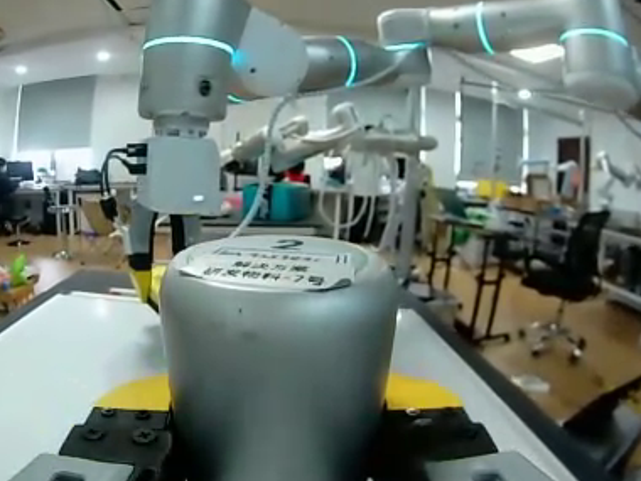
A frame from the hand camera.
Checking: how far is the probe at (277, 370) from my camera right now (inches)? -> 2.4 inches.
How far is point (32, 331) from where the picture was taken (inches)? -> 13.7 inches.
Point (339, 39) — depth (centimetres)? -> 53.0 centimetres.
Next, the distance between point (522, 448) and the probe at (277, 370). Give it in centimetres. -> 30.3 centimetres.
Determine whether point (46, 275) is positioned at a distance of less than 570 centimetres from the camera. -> Yes.
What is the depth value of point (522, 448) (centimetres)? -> 23.8 centimetres.
